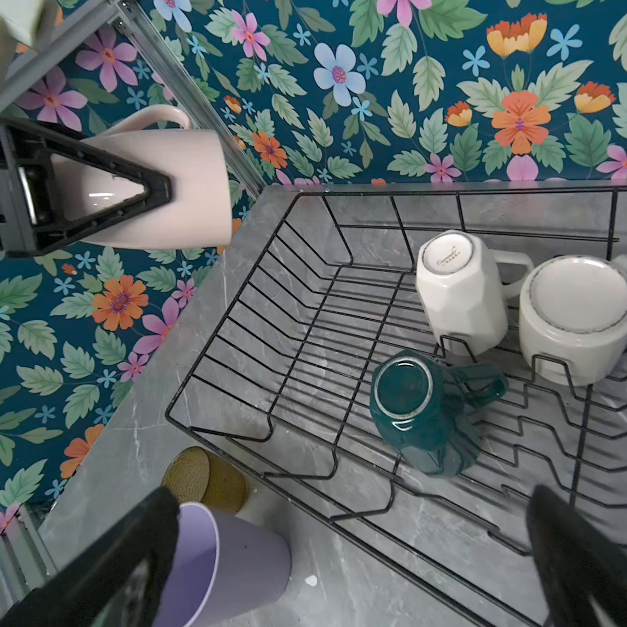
To line the gripper up with the dark green mug at (424, 395), it needs to move 6 centimetres right.
Measured along the approach axis, the fingertips are short of the dark green mug at (424, 395) by 14 centimetres.
